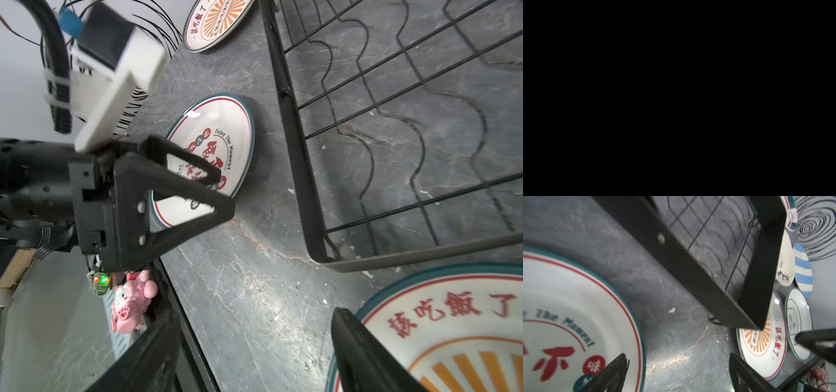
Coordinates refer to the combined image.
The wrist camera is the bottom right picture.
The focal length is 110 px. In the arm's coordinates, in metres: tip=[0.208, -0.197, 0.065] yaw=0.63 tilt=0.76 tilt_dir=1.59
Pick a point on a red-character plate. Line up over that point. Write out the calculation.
Red-character plate: at (565, 306)
Where the gripper would land: (655, 342)
Error right in the picture ≈ -0.093 m
Error up in the picture ≈ 0.043 m
Picture right, in the arm's axes = (cos(yaw), sin(yaw)) = (cos(0.63), sin(0.63)) = (0.808, 0.589)
Picture up, in the arm's axes = (-sin(yaw), cos(yaw)) = (-0.589, 0.808)
Move = error right × picture right + error up × picture up = -0.093 × (0.808, 0.589) + 0.043 × (-0.589, 0.808) = (-0.100, -0.020) m
New position = tip + move = (0.208, -0.197) + (-0.100, -0.020) = (0.108, -0.217) m
Distance to move = √((-0.100)² + (-0.020)²) = 0.102 m
Lined up before moving (within 0.02 m)? 0.102 ≥ 0.02, so no
